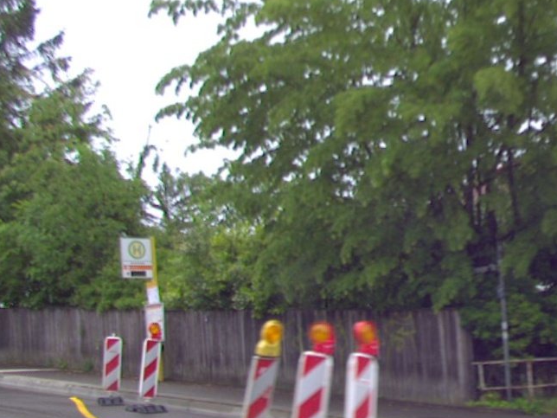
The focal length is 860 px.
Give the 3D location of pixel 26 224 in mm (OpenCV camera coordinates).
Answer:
(-6929, 532, 26480)

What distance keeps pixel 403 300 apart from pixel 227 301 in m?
5.73

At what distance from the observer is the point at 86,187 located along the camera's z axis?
24.8 metres

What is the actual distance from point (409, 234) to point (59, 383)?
32.7 feet

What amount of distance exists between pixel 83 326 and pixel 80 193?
150 inches

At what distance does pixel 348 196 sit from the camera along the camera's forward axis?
1629cm

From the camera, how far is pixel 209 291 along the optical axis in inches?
751

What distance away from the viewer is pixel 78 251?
84.4 ft

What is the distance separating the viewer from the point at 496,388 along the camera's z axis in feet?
47.7

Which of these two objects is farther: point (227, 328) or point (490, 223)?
point (227, 328)

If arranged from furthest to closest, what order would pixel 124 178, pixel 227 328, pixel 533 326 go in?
pixel 124 178
pixel 227 328
pixel 533 326

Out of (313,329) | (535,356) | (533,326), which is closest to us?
(533,326)

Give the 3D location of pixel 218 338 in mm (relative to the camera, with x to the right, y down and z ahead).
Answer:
(-1316, 2850, 19996)

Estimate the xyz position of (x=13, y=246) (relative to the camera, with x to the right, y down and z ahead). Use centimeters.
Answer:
(-757, 117, 2753)

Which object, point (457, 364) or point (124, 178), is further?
point (124, 178)

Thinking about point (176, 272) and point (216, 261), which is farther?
point (176, 272)

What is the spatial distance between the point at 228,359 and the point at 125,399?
8.61 feet

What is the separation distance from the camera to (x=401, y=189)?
45.0 ft

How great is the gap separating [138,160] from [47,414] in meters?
9.47

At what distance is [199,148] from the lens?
64.3 feet

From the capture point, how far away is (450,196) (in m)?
15.2

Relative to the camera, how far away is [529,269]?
1347cm

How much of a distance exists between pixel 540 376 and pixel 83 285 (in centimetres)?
1410
